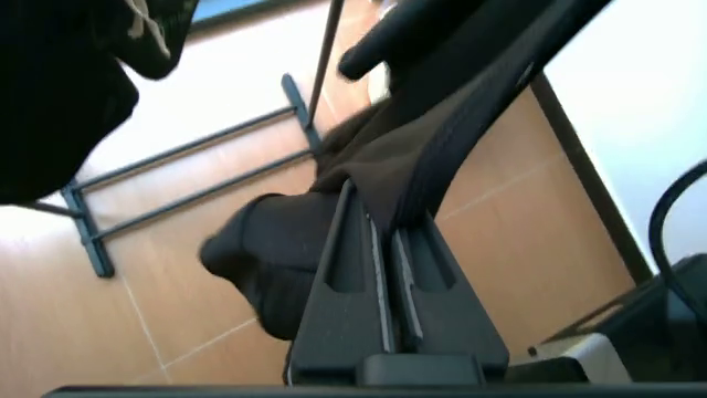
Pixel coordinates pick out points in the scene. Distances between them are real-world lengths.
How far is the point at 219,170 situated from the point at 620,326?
110.3 cm

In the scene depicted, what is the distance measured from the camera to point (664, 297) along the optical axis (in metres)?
0.440

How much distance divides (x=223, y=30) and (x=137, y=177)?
568mm

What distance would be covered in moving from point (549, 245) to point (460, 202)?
41.1 cm

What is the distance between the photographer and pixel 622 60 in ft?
3.769

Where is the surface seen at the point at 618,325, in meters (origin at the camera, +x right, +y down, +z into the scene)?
(0.318, 0.148, 0.423)

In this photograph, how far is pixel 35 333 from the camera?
1.045 m

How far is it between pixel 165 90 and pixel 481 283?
1294mm

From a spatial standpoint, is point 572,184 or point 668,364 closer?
point 668,364

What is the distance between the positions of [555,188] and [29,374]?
1891 millimetres

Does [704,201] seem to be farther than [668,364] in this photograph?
Yes

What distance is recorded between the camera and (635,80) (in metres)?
1.140

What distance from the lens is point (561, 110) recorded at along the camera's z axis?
1.431 m

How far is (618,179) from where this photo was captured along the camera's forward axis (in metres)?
1.334

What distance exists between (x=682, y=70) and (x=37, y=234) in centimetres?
196.0

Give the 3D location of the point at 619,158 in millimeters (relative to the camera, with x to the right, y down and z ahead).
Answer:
(980, -156, 1298)

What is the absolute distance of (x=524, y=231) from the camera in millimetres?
1402

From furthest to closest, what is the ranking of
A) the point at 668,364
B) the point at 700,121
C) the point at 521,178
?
the point at 521,178
the point at 700,121
the point at 668,364

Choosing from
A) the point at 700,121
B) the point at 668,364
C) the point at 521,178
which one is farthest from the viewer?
the point at 521,178

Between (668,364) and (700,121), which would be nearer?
(668,364)

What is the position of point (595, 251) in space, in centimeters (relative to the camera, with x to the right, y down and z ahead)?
(100.7, 20.6, 146.3)

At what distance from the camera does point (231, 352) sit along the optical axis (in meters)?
1.144

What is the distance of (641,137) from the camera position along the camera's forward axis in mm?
1198
